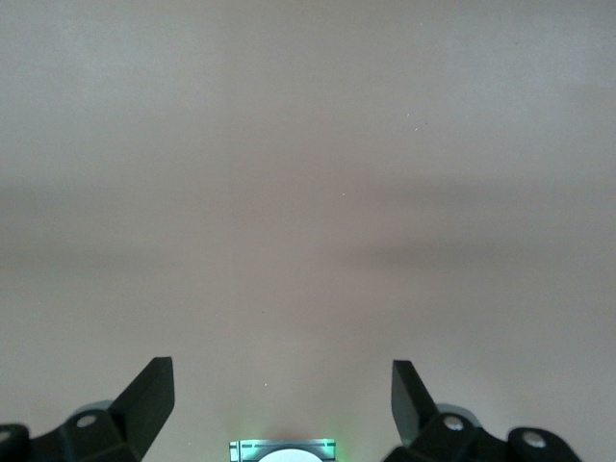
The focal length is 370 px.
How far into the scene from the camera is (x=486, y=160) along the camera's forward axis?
0.53 metres

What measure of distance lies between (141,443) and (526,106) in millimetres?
578

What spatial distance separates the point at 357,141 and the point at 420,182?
0.11 m

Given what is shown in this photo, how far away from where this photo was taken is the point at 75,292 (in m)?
0.56

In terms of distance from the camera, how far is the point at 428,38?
0.48 meters

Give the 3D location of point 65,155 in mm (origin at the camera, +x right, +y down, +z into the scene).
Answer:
(-330, -104, 497)

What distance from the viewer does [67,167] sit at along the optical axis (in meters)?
0.50

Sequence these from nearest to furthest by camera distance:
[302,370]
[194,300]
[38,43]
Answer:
[38,43] < [194,300] < [302,370]

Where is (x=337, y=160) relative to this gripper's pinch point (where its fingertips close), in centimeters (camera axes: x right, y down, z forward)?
(4.8, -16.1, 35.8)

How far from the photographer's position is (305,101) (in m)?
0.49

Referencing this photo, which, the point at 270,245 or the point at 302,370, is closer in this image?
the point at 270,245

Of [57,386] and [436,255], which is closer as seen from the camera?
[436,255]

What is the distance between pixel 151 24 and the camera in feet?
1.49

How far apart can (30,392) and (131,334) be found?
208 mm

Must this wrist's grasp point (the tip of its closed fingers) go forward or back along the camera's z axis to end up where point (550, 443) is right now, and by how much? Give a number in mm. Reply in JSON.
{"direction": "back", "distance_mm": 71}

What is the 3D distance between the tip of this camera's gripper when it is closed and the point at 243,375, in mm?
498

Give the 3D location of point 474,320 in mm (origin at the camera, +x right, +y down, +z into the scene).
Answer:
(268, 144, 603)

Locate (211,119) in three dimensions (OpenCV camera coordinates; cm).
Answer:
(-13.2, -15.0, 49.4)

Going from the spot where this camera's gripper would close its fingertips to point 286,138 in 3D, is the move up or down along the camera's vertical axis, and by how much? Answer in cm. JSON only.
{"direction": "up", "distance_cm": 18.8}

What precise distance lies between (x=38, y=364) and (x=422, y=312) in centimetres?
62.3

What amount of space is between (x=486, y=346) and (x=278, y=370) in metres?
0.35

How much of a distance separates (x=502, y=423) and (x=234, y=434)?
0.48 metres

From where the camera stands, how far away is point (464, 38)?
0.48m

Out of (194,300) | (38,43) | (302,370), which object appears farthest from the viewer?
(302,370)

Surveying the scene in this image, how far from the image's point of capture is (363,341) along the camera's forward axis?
60.7cm

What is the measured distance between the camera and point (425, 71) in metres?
0.49

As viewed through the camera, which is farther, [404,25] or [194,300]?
[194,300]
